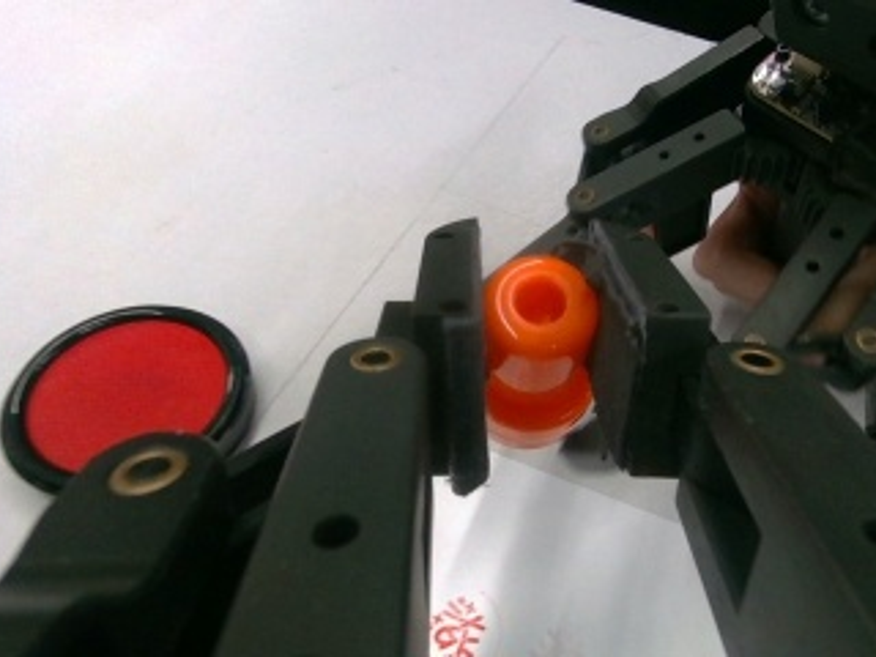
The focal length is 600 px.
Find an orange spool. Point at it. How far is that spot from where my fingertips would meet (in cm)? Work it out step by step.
Where the fingertips would meet: at (519, 303), depth ≈ 10.8 cm
Orange spool: at (537, 294), depth ≈ 10.4 cm
Ahead = object depth − fingertip depth = 10.4 − 10.8 = -0.4 cm
Right of the fingertips ≈ 0.3 cm
Down from the fingertips ≈ -0.1 cm
Distance = √(ahead² + right² + down²) = √((-0.4)² + 0.3² + (-0.1)²) = 0.5 cm
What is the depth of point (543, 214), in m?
0.277
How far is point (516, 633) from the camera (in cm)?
16.5
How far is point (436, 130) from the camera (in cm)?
30.7
